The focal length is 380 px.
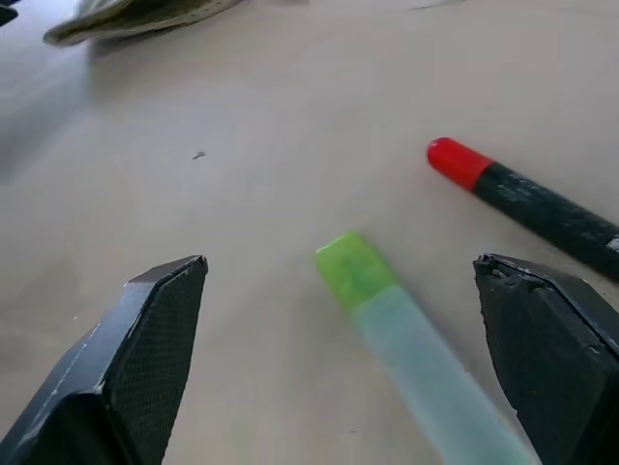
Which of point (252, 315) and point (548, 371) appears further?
point (252, 315)

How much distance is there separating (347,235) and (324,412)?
0.210ft

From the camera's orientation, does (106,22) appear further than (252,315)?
Yes

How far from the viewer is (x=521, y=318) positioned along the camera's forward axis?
0.08 meters

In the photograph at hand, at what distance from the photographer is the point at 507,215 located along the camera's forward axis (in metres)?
0.14

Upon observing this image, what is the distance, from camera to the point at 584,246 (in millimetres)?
123

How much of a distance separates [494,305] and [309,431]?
0.212 ft

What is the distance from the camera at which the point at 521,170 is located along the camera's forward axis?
15.3 cm

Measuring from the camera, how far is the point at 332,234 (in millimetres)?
155

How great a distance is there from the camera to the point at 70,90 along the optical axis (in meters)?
0.33

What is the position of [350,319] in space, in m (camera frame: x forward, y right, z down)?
(0.131, 0.015, 0.029)

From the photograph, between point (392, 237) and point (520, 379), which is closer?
point (520, 379)

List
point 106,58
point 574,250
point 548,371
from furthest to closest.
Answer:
point 106,58, point 574,250, point 548,371

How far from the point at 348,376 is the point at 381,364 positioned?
0.01 metres

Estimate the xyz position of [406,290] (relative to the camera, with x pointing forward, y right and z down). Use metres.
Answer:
(0.134, 0.035, 0.020)

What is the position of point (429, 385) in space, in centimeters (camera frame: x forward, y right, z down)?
(11.0, 3.6, 4.4)

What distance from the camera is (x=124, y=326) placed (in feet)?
0.21

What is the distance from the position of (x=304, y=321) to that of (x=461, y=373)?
52 mm

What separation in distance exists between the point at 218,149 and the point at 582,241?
0.17 meters

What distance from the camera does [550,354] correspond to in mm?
67

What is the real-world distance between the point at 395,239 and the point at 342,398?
61 mm

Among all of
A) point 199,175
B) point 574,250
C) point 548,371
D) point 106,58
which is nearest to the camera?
point 548,371

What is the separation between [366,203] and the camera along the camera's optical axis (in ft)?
0.52
